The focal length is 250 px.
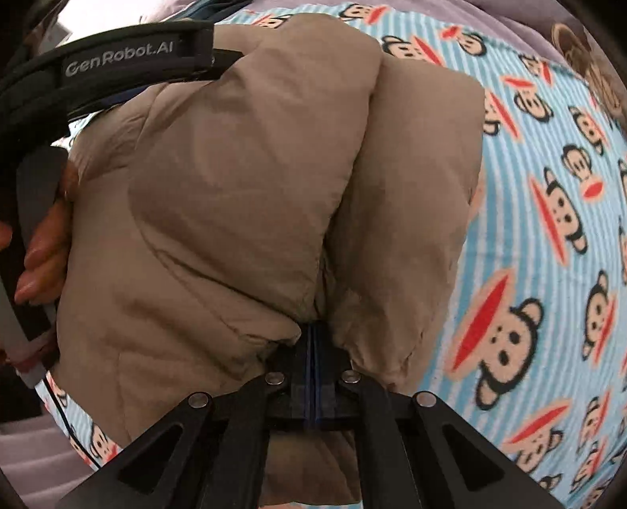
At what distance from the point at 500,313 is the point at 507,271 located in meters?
0.029

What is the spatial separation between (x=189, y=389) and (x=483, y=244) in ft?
0.616

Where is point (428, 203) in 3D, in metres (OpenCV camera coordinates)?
(0.041, -0.018, 0.079)

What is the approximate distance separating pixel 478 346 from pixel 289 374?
0.127 m

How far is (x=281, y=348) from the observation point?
90 mm

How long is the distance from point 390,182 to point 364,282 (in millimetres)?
38

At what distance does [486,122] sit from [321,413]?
25.1 centimetres

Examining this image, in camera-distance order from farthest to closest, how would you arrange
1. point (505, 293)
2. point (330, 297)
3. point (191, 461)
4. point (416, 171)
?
point (505, 293)
point (330, 297)
point (416, 171)
point (191, 461)

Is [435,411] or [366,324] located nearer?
[435,411]

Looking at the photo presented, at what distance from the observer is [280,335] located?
0.089 m

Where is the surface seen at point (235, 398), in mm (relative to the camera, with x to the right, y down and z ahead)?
(-23, 42, 60)

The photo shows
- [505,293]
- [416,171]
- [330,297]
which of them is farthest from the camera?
[505,293]

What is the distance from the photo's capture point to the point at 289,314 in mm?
98

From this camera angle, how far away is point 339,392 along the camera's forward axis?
0.226 ft

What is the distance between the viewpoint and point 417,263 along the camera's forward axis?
0.083 metres

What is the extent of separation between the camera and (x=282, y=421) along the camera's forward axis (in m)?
0.059

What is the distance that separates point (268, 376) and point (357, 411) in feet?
0.101

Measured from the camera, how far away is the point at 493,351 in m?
0.120

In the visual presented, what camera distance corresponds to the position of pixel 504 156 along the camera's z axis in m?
0.149

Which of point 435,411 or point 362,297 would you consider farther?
point 362,297

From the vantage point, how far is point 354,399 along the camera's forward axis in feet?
0.213

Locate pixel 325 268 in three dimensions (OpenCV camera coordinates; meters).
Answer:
(0.005, 0.006, 0.105)

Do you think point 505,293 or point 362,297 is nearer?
point 362,297
